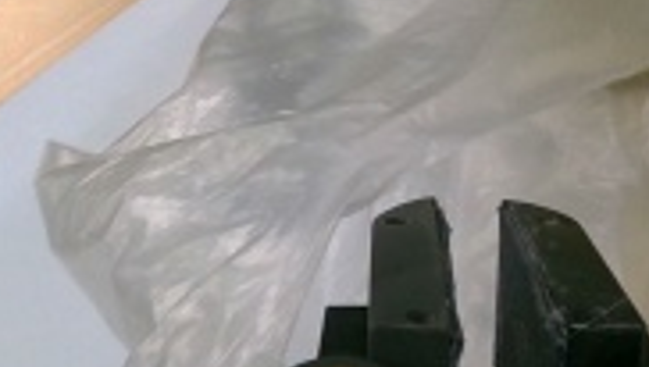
From the camera's point of view, is point [354, 276] more than 14 inches away? Return a boolean. false
Which is the closer of the two, point [201, 83] or point [422, 219]? point [422, 219]
From the camera's viewpoint, is point [283, 33] closer in than point [94, 336]? Return a boolean. false
I'm wondering how far point [422, 219] is from point [201, 350]. A rough figure will do. Spell it out. four inches
Has point [201, 350] got more than 15 inches of space between it and the camera? Return a boolean. false
Looking at this photo, what's the depth of point [429, 172]? A rough figure will do. Spell it out. eight inches
